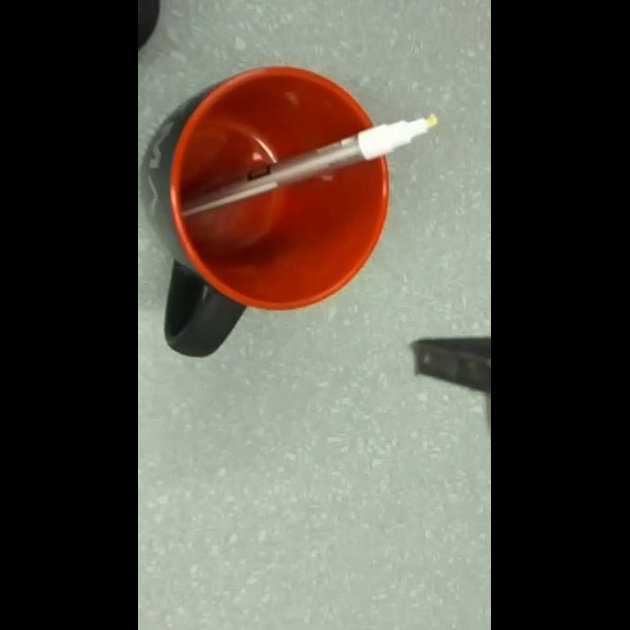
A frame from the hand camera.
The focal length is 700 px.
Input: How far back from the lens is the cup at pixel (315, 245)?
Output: 300 millimeters.
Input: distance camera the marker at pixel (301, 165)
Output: 271 millimeters.
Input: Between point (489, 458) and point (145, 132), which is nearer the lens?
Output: Point (145, 132).
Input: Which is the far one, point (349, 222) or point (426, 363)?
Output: Point (349, 222).
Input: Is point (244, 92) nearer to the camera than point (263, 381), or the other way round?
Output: Point (244, 92).
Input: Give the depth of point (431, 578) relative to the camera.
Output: 447 millimeters.
